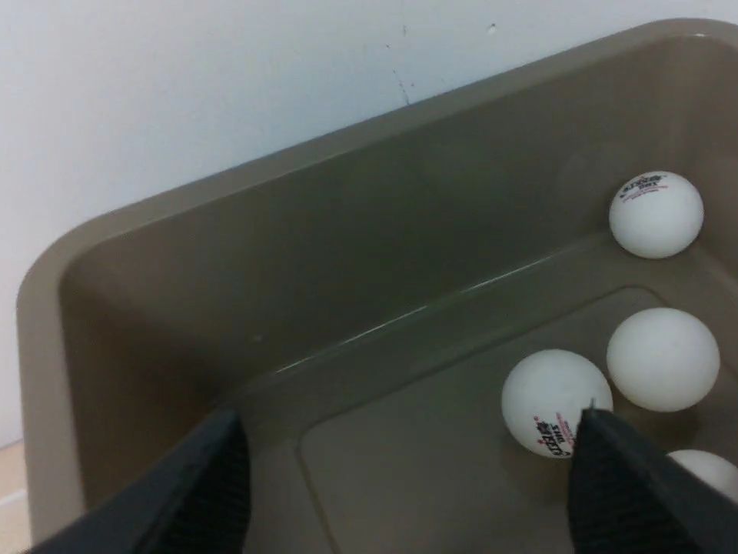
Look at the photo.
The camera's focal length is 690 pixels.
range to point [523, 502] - 26cm.
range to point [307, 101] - 27cm.
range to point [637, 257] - 33cm.
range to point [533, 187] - 31cm.
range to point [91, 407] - 21cm.
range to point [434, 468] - 27cm.
